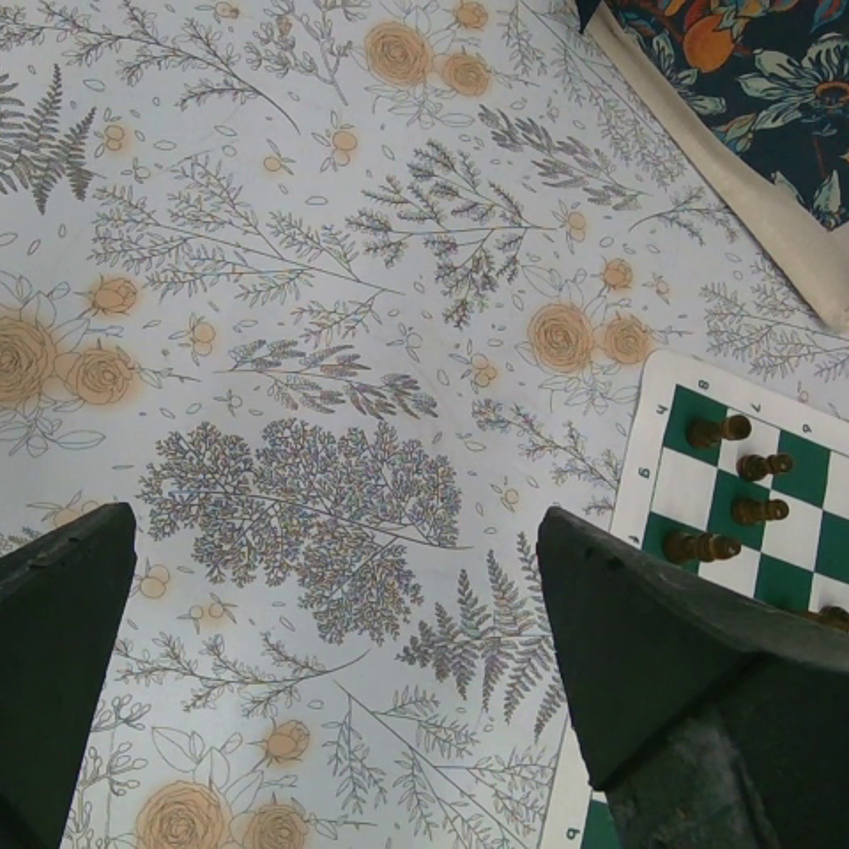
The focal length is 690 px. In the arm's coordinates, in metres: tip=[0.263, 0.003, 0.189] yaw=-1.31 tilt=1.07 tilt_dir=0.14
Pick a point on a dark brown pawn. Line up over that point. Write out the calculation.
Dark brown pawn: pixel (704, 434)
Spot straight below the gripper: (247, 544)
Gap right in the image ≈ 0.249 m
Gap up in the image ≈ 0.066 m
Image right, in the arm's axes = (cos(yaw), sin(yaw)) = (cos(-1.31), sin(-1.31)) = (0.258, -0.966)
Image up, in the arm's axes = (-sin(yaw), cos(yaw)) = (0.966, 0.258)
Move = gap right · image right + gap up · image up = 0.249 · (0.258, -0.966) + 0.066 · (0.966, 0.258) = (0.128, -0.224) m
Target = tip + move = (0.263, 0.003) + (0.128, -0.224) = (0.391, -0.221) m
Distance to move = √(0.128² + (-0.224)²) = 0.258 m
Lined up already (within 0.02 m)? 0.258 ≥ 0.02, so no
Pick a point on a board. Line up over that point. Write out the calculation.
Board: pixel (835, 552)
Spot straight below the gripper: (247, 544)
Gap right in the image ≈ 0.338 m
Gap up in the image ≈ 0.002 m
Image right, in the arm's axes = (cos(yaw), sin(yaw)) = (cos(-1.31), sin(-1.31)) = (0.258, -0.966)
Image up, in the arm's axes = (-sin(yaw), cos(yaw)) = (0.966, 0.258)
Move = gap right · image right + gap up · image up = 0.338 · (0.258, -0.966) + 0.002 · (0.966, 0.258) = (0.089, -0.326) m
Target = tip + move = (0.263, 0.003) + (0.089, -0.326) = (0.352, -0.323) m
Distance to move = √(0.089² + (-0.326)²) = 0.338 m
Lined up already (within 0.02 m)? 0.338 ≥ 0.02, so no
